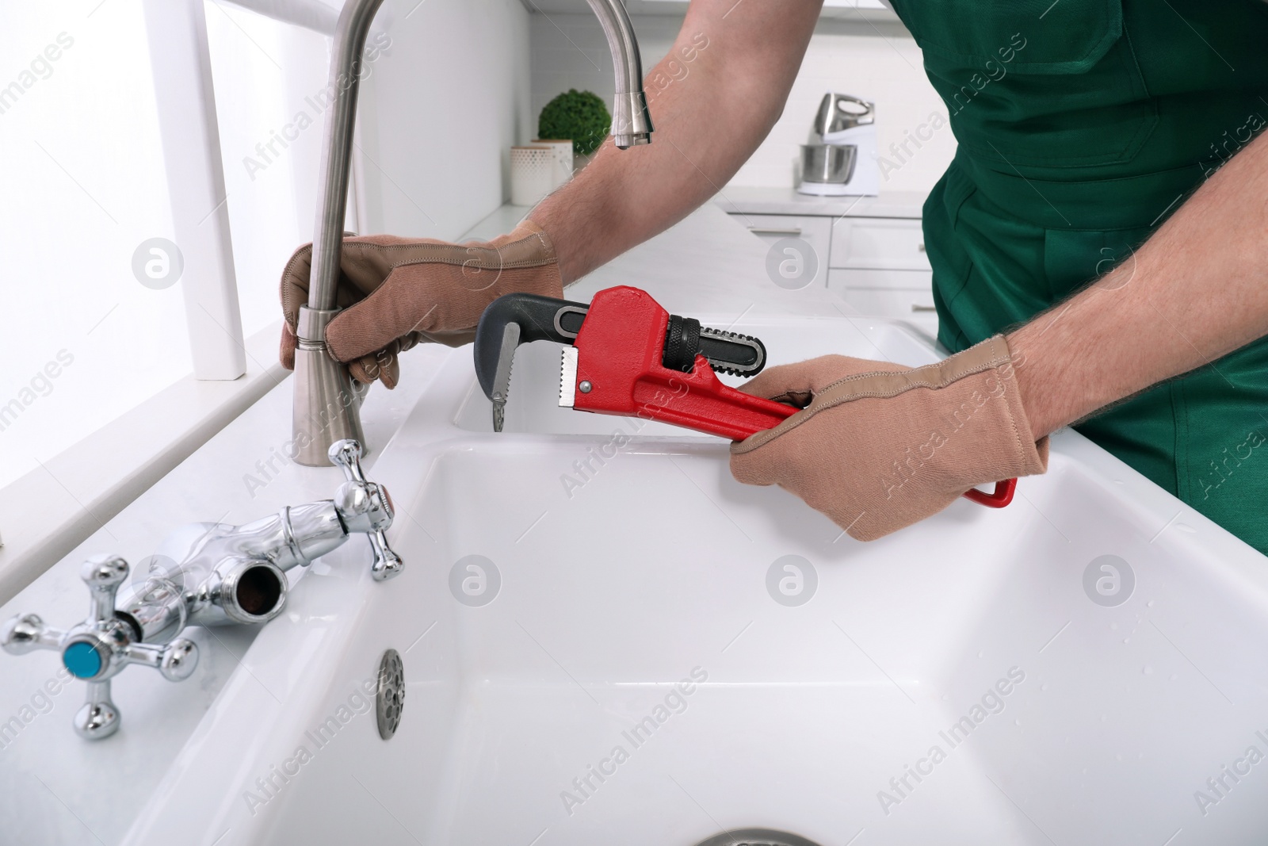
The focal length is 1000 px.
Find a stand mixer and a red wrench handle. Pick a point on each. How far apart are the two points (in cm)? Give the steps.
Stand mixer: at (841, 150), depth ≈ 284.3 cm
Red wrench handle: at (672, 392), depth ≈ 59.9 cm
Offset across the image ≈ 94.9 cm
Depth offset = 284.3 - 59.9 = 224.4 cm
Total distance = √(offset across the image² + depth offset²) = √(94.9² + 224.4²) = 243.6 cm
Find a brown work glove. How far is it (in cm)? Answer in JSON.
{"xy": [891, 437], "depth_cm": 58.0}
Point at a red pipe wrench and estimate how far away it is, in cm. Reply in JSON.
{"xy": [642, 365], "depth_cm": 58.4}
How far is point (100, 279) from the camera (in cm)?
66.2
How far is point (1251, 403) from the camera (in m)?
0.66
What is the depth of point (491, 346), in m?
0.59
